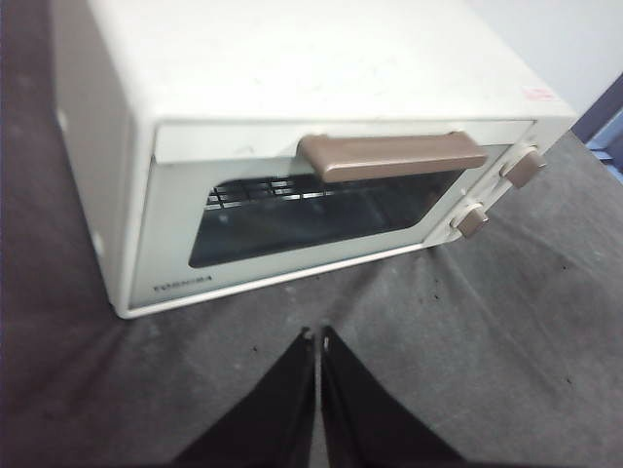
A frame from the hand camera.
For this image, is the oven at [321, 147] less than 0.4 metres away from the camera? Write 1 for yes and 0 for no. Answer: 1
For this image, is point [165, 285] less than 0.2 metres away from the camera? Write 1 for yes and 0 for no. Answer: 0
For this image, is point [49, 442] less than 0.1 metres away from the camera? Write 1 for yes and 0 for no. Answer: 0
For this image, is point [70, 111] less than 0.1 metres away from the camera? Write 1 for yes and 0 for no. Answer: 0
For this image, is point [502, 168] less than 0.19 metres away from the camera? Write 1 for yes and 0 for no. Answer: 0
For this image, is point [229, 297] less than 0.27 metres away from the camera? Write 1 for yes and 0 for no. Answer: 0
